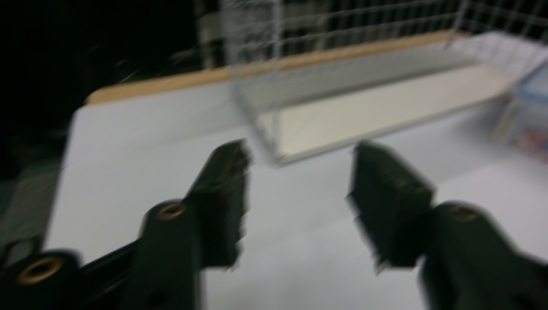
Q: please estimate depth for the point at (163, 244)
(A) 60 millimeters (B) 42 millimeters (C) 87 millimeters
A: (A) 60 millimeters
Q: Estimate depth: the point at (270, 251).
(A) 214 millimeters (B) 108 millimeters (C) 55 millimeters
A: (A) 214 millimeters
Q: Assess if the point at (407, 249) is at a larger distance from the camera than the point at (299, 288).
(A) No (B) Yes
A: (A) No
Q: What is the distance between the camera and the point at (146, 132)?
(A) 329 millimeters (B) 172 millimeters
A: (A) 329 millimeters
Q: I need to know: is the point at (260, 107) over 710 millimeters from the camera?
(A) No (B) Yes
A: (A) No
